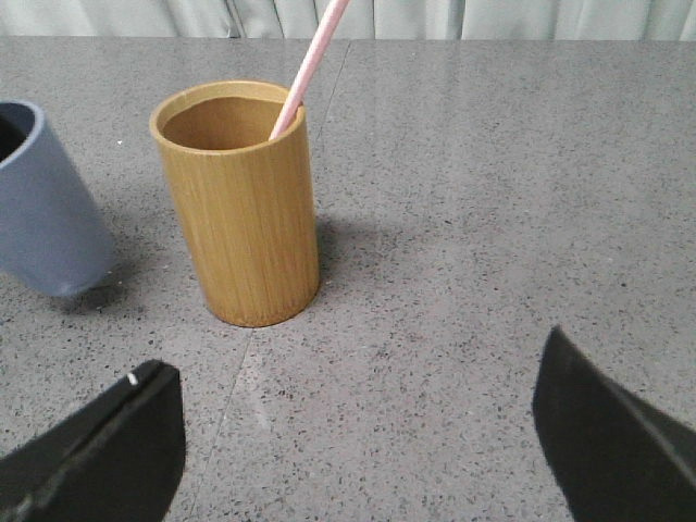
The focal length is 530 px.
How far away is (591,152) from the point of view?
0.476 m

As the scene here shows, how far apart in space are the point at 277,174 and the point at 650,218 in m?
0.295

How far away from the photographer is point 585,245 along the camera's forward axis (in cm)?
38.7

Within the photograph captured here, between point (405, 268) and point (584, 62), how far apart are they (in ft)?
1.299

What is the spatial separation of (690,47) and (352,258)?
1.717 ft

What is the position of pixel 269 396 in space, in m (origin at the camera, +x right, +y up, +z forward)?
(-0.043, -0.084, 0.306)

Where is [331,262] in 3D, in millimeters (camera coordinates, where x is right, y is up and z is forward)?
(-10, -10, 385)

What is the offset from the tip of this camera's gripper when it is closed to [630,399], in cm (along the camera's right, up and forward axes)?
(4.4, 0.7, -2.7)

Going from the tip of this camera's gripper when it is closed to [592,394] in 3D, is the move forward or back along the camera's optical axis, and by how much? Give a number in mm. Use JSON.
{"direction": "back", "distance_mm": 24}

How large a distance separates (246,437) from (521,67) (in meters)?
0.510

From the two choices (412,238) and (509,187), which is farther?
(509,187)

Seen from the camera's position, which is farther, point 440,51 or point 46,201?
point 440,51

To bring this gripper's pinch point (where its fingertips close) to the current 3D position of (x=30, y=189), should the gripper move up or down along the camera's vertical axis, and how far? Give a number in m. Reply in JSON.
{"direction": "up", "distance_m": 0.064}

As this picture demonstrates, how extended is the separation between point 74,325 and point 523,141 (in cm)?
39.8

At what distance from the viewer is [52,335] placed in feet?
1.138

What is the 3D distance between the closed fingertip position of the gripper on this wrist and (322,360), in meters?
0.209

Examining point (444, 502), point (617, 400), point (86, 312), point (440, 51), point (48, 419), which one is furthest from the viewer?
point (440, 51)

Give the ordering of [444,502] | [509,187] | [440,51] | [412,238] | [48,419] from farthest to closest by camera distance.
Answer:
1. [440,51]
2. [509,187]
3. [412,238]
4. [48,419]
5. [444,502]

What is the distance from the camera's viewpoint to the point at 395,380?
1.018 ft

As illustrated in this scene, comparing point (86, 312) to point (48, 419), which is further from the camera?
point (86, 312)

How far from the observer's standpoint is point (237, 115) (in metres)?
0.325

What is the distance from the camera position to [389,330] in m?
0.338

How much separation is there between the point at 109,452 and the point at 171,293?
29.6 cm

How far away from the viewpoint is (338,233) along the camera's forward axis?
16.13 inches

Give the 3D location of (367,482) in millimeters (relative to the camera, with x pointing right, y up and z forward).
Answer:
(11, -116, 268)

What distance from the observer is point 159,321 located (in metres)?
0.351

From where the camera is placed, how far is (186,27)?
0.719 m
